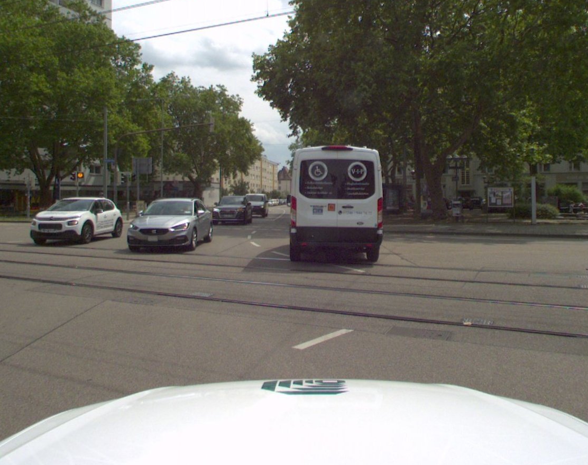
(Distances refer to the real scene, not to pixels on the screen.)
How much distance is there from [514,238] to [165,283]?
52.1 ft

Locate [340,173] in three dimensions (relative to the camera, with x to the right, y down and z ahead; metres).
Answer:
(0.93, -1.19, 10.22)

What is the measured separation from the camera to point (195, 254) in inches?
518

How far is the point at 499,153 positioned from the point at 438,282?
30.4 metres

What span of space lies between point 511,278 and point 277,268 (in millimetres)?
4350

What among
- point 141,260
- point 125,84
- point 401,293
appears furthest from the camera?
point 125,84

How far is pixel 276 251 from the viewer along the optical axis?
46.1 feet

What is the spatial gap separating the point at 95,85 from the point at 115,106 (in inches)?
94.1

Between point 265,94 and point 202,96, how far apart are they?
139ft

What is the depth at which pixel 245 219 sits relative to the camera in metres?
28.2

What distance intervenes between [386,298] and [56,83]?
42.4m

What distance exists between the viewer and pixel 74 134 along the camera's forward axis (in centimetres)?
4539

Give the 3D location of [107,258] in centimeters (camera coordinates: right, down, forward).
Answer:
(-448, 60, 1241)

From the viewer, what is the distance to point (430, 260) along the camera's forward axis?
11.8 meters

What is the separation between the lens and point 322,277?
9.47 meters

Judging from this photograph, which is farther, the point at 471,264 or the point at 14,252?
the point at 14,252

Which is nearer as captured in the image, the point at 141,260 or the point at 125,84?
the point at 141,260

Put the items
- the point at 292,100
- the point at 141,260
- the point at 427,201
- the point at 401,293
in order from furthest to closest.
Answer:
the point at 427,201 → the point at 292,100 → the point at 141,260 → the point at 401,293

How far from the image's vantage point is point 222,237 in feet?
61.9

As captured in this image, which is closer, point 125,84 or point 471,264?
point 471,264

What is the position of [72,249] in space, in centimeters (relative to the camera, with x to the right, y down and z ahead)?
(-652, 45, 1521)

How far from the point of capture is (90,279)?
31.0ft

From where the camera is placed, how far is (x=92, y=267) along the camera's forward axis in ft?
36.2
